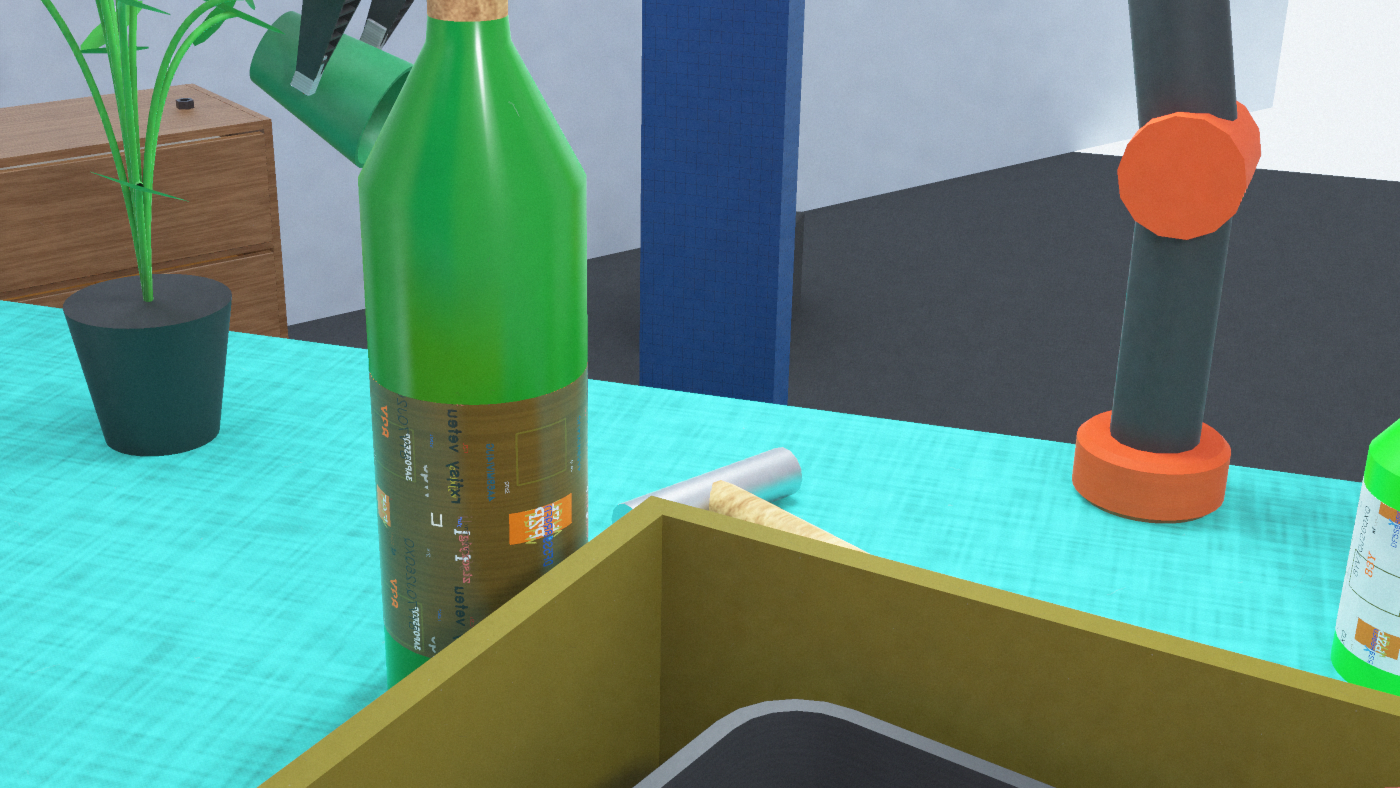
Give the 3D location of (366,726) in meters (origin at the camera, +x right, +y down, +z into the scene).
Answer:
(-0.101, 0.100, 0.521)

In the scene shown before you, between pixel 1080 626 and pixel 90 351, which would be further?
pixel 90 351

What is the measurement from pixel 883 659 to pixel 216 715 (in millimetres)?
297

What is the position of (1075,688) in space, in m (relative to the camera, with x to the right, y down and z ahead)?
(0.129, 0.101, 0.591)

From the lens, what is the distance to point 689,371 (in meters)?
2.598

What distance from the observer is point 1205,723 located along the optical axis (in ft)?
1.874

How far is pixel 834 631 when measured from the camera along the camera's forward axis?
2.078 feet

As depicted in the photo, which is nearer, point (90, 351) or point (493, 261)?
point (493, 261)

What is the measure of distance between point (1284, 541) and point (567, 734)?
455 millimetres

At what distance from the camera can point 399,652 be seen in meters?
0.719

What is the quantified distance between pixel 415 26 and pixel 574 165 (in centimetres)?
305.4

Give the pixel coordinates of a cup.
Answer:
[337, 87]

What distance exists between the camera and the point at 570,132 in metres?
3.924

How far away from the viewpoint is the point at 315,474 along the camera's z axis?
956 millimetres

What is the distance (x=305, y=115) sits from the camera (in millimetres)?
1052

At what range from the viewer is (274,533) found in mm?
891

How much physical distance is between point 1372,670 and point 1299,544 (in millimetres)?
145
